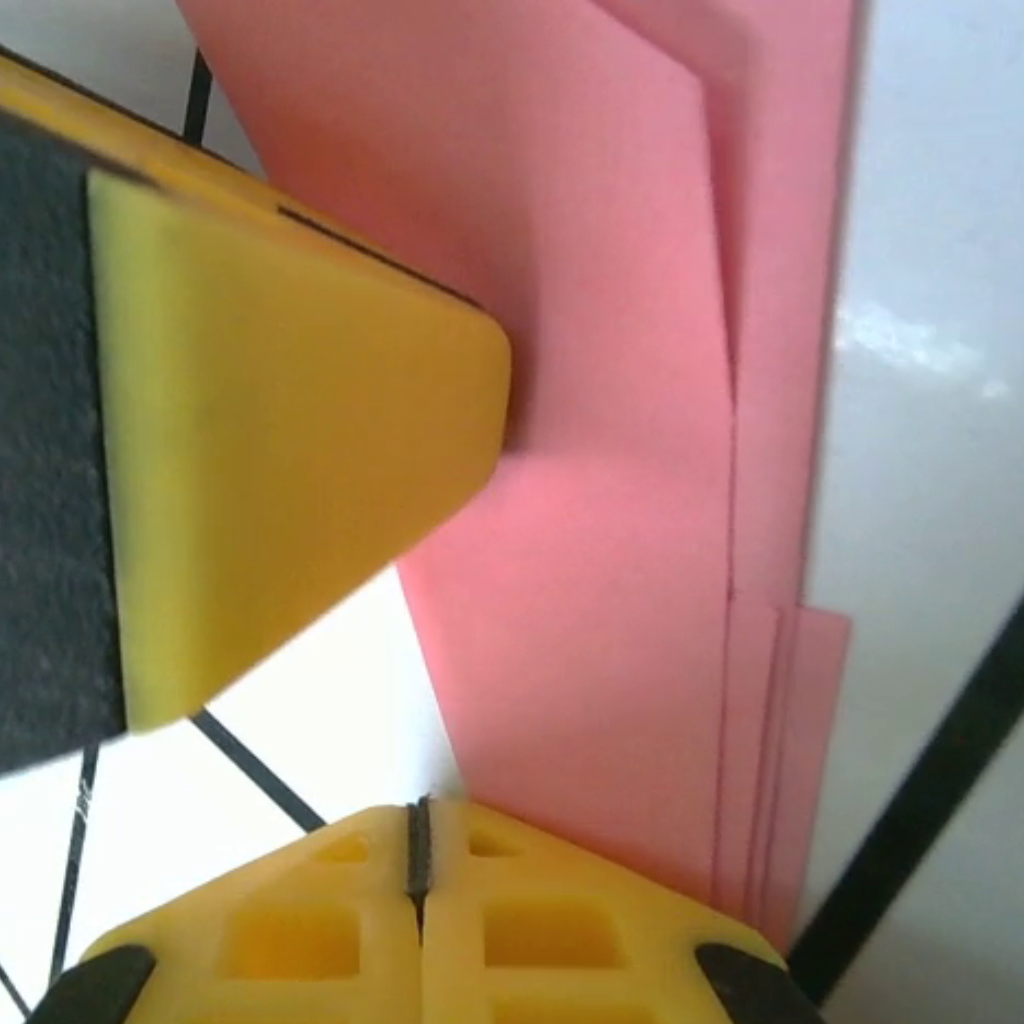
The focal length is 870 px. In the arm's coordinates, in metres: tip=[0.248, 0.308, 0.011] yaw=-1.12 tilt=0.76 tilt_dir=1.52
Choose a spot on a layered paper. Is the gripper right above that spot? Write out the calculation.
Layered paper: pixel (623, 439)
Where the gripper would land: (443, 842)
Error right in the image ≈ 0.023 m
Error up in the image ≈ 0.045 m
Image right, in the arm's axes = (cos(yaw), sin(yaw)) = (cos(-1.12), sin(-1.12)) = (0.436, -0.900)
Image up, in the arm's axes = (-sin(yaw), cos(yaw)) = (0.900, 0.436)
Move = error right × image right + error up × image up = 0.023 × (0.436, -0.900) + 0.045 × (0.900, 0.436) = (0.051, -0.001) m
Target = tip + move = (0.248, 0.308) + (0.051, -0.001) = (0.299, 0.307) m
Distance to move = √(0.051² + (-0.001)²) = 0.051 m
Lined up (within 0.02 m)? 0.051 ≥ 0.02, so no
